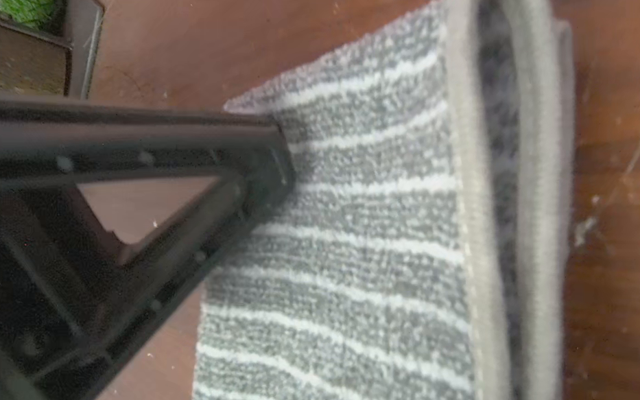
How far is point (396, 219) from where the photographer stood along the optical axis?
0.103 meters

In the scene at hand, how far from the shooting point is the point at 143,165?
4.83 inches

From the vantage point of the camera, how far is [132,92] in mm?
330

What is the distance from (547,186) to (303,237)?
7.1cm

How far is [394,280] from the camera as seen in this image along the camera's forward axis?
3.98 inches

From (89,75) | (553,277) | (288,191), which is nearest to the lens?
(553,277)

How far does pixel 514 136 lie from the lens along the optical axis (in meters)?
0.086

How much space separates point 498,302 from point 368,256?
0.037 m

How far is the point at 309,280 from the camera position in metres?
0.128

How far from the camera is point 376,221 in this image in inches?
4.27

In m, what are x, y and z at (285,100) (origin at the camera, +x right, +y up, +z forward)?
(-0.009, 0.027, 0.143)

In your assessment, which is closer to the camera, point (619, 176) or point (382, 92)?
point (619, 176)

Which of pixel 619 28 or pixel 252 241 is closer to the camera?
pixel 619 28

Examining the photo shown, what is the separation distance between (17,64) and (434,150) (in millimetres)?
457

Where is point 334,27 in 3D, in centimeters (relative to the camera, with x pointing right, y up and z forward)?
(0.7, 5.4, 16.6)

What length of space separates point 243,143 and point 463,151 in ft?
0.219

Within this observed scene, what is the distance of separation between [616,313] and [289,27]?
15.0 centimetres

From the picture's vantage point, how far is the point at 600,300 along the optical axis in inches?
3.37

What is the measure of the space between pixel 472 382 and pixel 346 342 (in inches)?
1.53

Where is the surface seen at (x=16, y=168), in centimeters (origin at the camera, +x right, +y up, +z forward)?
(-6.5, 0.5, 11.4)

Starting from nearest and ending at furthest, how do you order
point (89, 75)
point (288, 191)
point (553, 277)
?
point (553, 277), point (288, 191), point (89, 75)

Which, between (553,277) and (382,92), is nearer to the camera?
(553,277)

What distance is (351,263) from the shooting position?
11.4 cm
